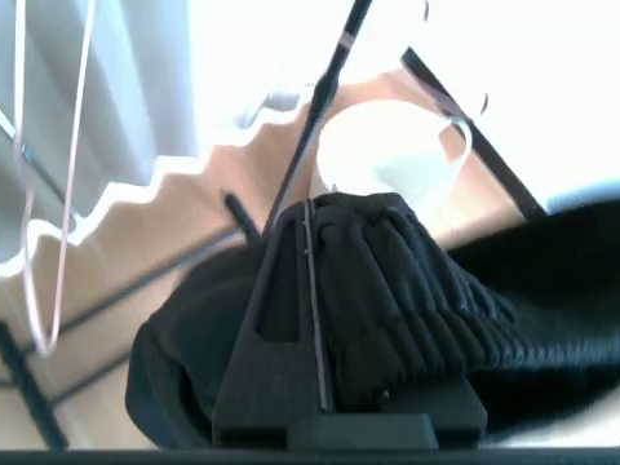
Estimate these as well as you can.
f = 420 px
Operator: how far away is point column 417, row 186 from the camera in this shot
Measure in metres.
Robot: ~1.39 m
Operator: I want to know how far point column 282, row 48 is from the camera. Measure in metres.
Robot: ~1.21 m
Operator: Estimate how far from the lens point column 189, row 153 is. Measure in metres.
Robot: ~1.39 m
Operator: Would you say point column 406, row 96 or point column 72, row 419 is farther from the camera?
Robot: point column 406, row 96
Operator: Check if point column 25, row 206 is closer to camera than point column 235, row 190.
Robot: yes
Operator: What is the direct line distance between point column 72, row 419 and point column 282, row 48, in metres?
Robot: ~1.18 m
